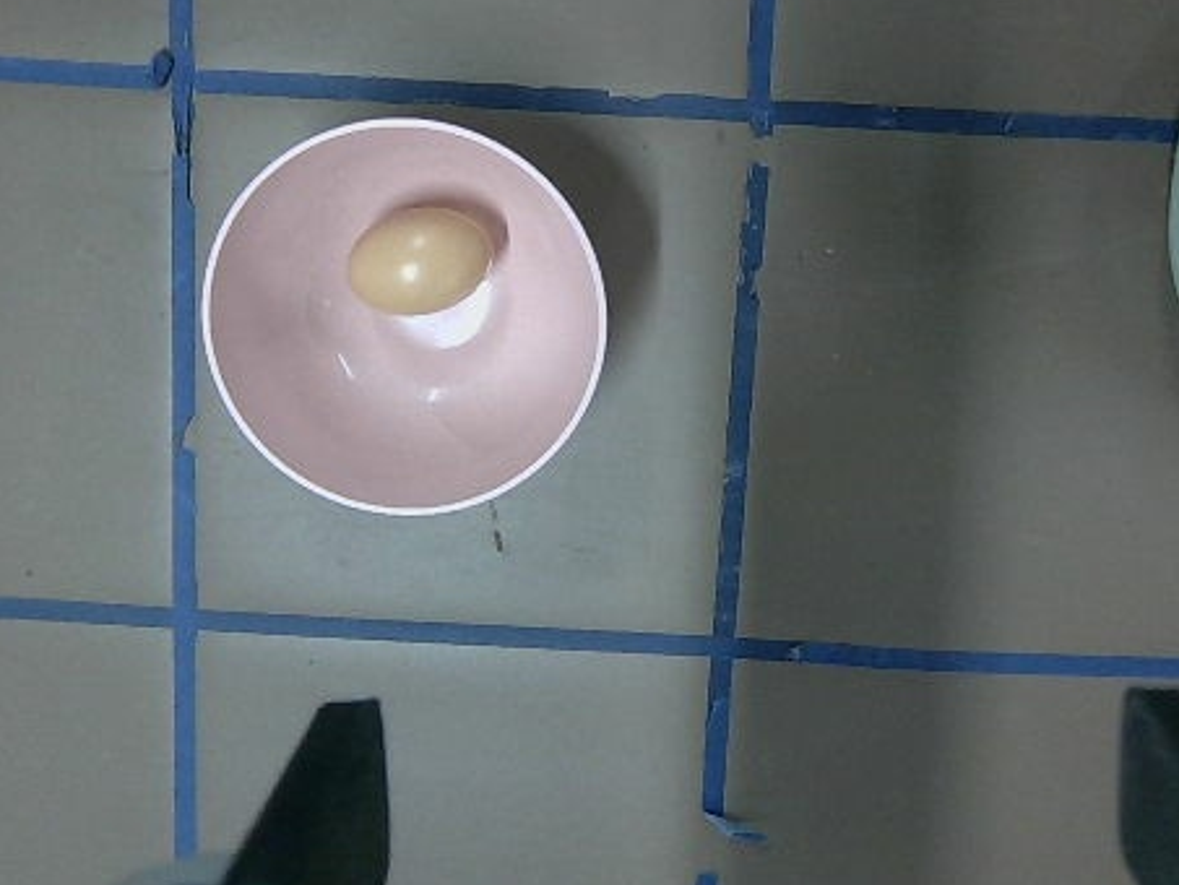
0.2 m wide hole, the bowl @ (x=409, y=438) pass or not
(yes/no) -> Yes.
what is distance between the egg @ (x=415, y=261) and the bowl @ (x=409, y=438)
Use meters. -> 0.074 m.
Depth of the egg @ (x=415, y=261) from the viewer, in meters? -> 0.469 m.
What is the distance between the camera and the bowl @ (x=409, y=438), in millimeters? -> 489 mm.
